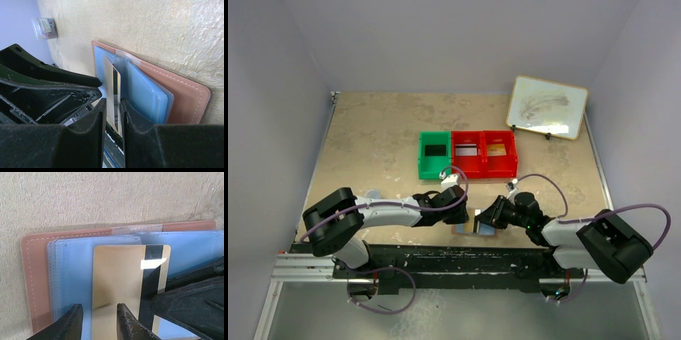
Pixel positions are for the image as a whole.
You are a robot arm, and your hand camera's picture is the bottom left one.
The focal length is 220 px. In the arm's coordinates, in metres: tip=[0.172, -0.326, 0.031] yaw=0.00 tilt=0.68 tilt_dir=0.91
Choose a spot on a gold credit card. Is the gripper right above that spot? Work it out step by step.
Gold credit card: at (117, 274)
Where the gripper would land: (95, 304)
Error right in the image ≈ 0.015 m
Error up in the image ≈ 0.020 m
Image right, in the arm's axes = (cos(yaw), sin(yaw)) = (cos(0.00), sin(0.00)) = (1.000, 0.000)
Image up, in the arm's axes = (-sin(yaw), cos(yaw)) = (0.000, 1.000)
Move = error right × image right + error up × image up = 0.015 × (1.000, 0.000) + 0.020 × (0.000, 1.000) = (0.015, 0.020) m
Goal = tip + move = (0.172, -0.326) + (0.015, 0.020) = (0.187, -0.306) m
Length of the move = √(0.015² + 0.020²) = 0.025 m
Lined up (within 0.02 m)? 0.025 ≥ 0.02, so no
